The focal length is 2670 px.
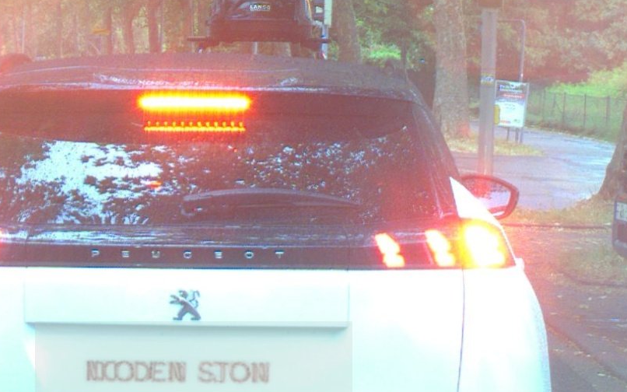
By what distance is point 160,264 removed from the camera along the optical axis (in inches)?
237

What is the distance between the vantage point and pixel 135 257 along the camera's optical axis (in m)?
5.99

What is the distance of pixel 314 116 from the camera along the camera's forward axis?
238 inches

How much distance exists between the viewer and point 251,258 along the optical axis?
6.00 m

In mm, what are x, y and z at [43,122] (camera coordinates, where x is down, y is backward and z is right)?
(-166, -6056, -612)

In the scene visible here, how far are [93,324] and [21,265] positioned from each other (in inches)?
8.2

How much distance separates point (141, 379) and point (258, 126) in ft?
2.25

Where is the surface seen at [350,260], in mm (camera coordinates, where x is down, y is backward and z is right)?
(146, -6071, 85)

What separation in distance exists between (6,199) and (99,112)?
1.05 ft

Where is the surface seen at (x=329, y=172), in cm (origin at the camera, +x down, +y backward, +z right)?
(-5, -599, 3)

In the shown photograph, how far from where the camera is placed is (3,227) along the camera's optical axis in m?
6.00

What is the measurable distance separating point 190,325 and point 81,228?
1.09 feet

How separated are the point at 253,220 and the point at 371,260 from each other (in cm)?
29

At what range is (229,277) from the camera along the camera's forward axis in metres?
5.98

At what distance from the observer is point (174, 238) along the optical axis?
606 centimetres

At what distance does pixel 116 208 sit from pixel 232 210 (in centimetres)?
26

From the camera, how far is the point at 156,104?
236 inches

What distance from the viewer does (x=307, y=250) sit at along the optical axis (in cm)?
598
